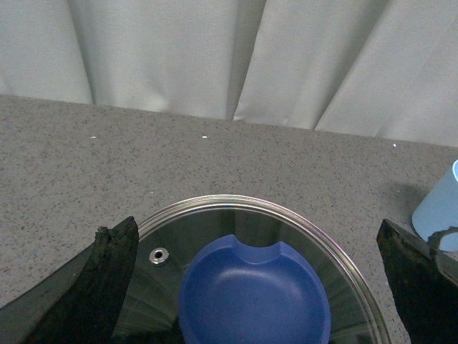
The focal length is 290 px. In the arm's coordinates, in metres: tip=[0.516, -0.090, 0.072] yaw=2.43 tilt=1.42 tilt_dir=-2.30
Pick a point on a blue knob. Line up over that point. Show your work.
Blue knob: at (253, 300)
Going straight down, the gripper lands at: (246, 267)
Gap right in the picture ~ 0.003 m
Gap up in the picture ~ -0.012 m
Picture right, in the arm's axes = (cos(yaw), sin(yaw)) = (cos(2.43), sin(2.43)) = (-0.757, 0.653)
Picture up, in the arm's axes = (-sin(yaw), cos(yaw)) = (-0.653, -0.757)
Move = gap right * picture right + gap up * picture up = 0.003 * (-0.757, 0.653) + (-0.012) * (-0.653, -0.757) = (0.006, 0.011) m
New position = tip + move = (0.516, -0.090) + (0.006, 0.011) = (0.522, -0.079) m
Length of the move = sqrt(0.006**2 + 0.011**2) = 0.013 m
Already lined up (within 0.02 m)? 0.013 < 0.02, so yes
